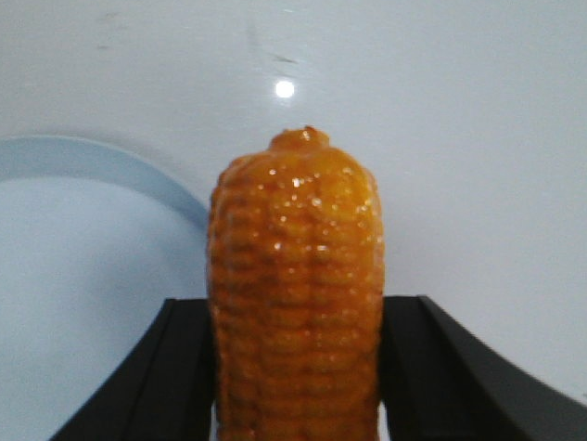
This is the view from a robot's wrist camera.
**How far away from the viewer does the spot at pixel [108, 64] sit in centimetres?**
Approx. 22 cm

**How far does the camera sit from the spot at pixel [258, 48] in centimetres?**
Approx. 23 cm

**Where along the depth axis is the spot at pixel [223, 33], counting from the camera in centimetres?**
Approx. 23 cm

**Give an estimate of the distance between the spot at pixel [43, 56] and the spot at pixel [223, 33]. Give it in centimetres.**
Approx. 9 cm

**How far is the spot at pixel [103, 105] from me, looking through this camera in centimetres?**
Approx. 22 cm

